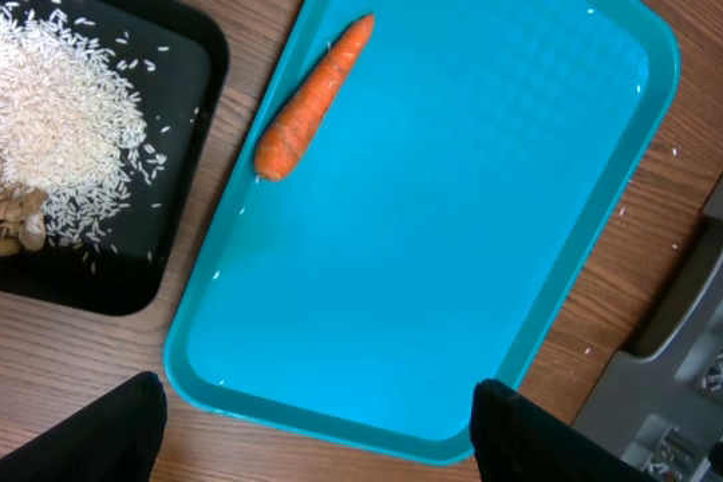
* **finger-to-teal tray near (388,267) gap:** 25.9 centimeters
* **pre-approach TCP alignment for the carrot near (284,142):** left 2.2 centimeters and up 0.7 centimeters
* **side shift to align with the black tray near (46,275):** left 17.8 centimeters
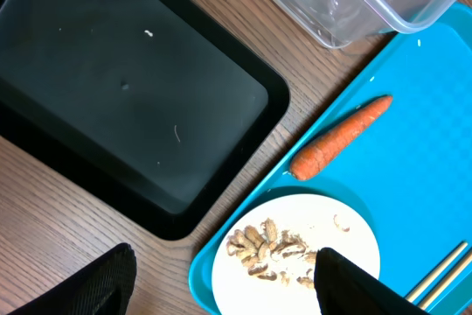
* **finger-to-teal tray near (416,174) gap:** 31.2 centimeters
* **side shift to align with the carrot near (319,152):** right 9.1 centimeters
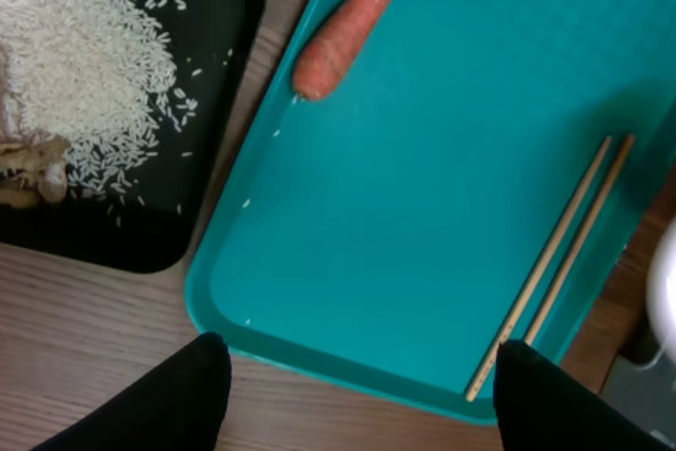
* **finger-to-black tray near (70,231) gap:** 25.5 centimeters
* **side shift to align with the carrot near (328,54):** left 2.1 centimeters
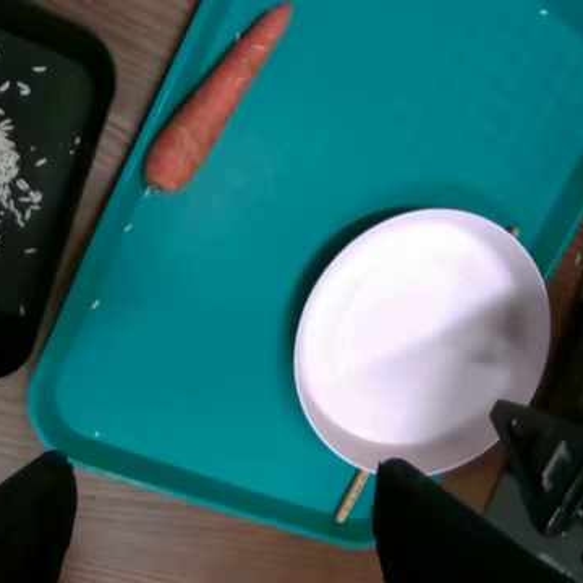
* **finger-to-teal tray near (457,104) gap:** 33.5 centimeters
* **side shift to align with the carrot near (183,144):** left 2.3 centimeters
